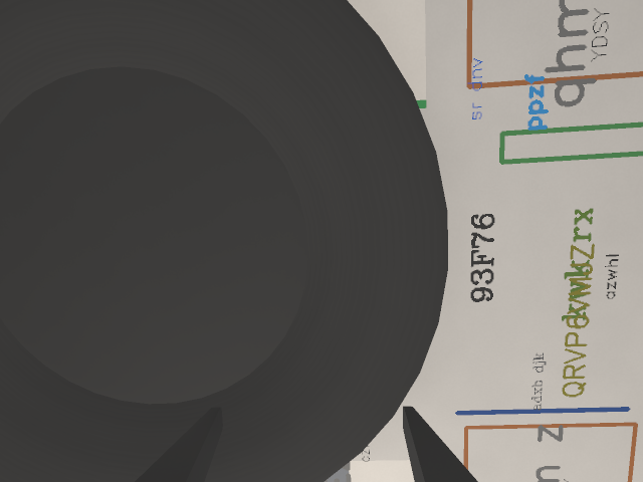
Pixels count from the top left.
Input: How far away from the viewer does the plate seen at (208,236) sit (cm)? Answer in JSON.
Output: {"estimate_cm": 18}
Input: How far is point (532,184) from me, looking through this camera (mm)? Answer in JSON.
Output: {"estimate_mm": 169}
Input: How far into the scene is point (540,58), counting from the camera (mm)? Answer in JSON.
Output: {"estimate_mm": 159}
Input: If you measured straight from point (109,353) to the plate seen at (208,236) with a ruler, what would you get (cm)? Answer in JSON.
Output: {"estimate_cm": 7}
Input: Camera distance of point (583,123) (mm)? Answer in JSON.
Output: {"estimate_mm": 163}
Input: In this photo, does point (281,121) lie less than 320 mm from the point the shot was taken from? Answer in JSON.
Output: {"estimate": true}
